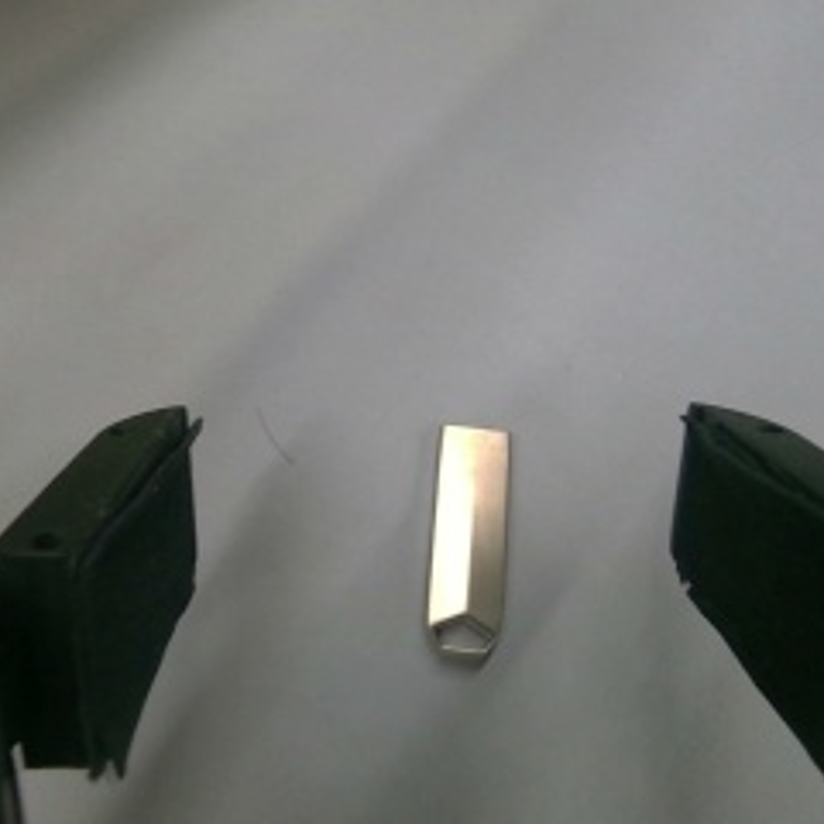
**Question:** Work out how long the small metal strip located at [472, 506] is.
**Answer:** ~3.7 centimetres

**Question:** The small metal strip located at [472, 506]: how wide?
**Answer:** ~1.2 centimetres

